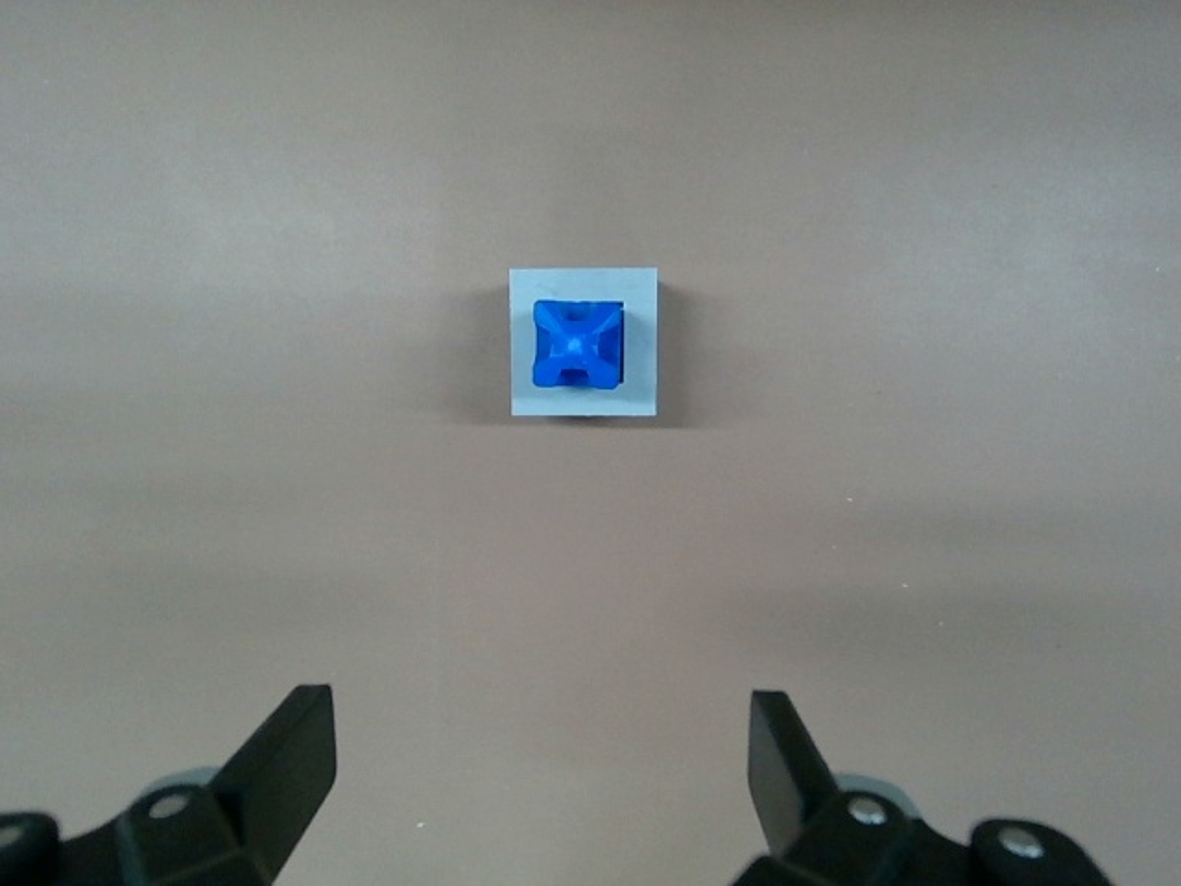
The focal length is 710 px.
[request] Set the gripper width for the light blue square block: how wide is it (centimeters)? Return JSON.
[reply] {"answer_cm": 8.9}
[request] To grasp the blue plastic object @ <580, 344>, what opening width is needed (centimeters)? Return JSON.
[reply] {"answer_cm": 5.1}
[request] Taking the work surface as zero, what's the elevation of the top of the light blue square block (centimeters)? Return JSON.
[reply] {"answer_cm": 8.1}
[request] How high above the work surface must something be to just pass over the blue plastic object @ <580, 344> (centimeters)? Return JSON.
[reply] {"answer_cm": 9.2}
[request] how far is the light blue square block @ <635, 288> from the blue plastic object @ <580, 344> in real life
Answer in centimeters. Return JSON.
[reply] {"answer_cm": 4.8}
